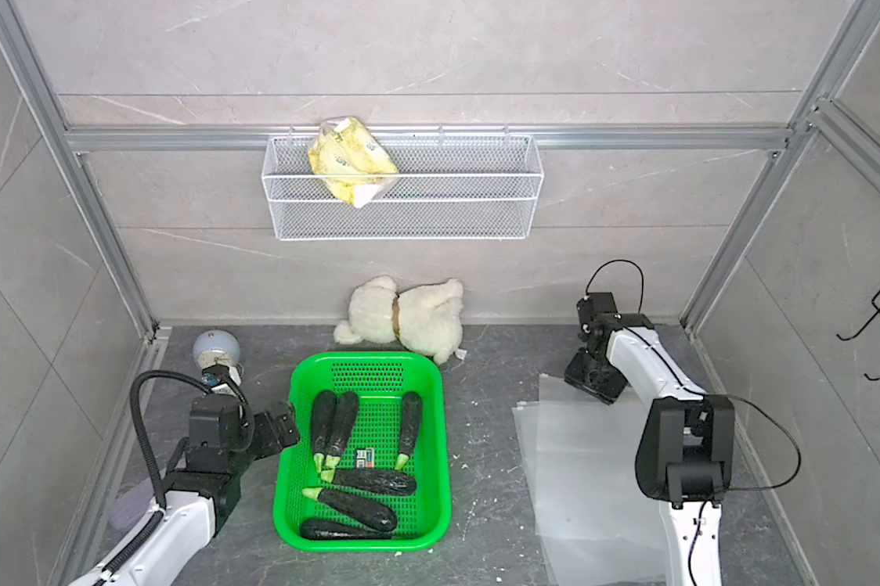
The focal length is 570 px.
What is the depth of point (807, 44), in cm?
84.8
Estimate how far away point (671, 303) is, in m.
1.244
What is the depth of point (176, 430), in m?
1.066
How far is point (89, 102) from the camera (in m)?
0.906
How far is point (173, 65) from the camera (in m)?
0.864
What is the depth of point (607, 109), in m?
0.918
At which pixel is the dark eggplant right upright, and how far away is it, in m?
(412, 403), 1.038 m
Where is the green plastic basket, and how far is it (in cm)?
(383, 383), 109.0 cm
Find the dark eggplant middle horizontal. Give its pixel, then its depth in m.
(389, 481), 0.938 m
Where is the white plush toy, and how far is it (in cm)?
(425, 320), 111.5 cm
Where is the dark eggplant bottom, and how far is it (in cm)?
(312, 529), 89.0 cm
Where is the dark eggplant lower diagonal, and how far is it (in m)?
(349, 508), 0.917 m
